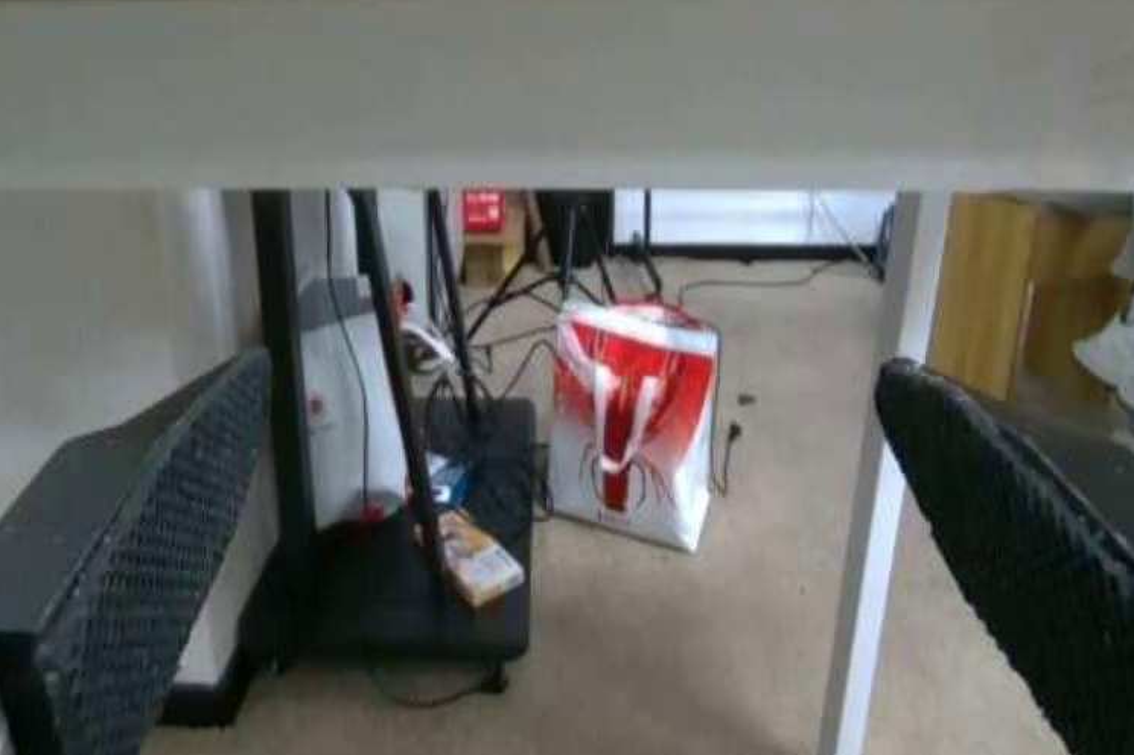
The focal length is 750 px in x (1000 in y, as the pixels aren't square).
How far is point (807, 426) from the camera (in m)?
1.726
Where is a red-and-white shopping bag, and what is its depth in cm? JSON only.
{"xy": [635, 364], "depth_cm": 128.0}
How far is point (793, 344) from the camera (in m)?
2.154
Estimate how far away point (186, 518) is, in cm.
8.5
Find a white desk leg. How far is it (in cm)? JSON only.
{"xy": [909, 299], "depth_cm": 69.9}
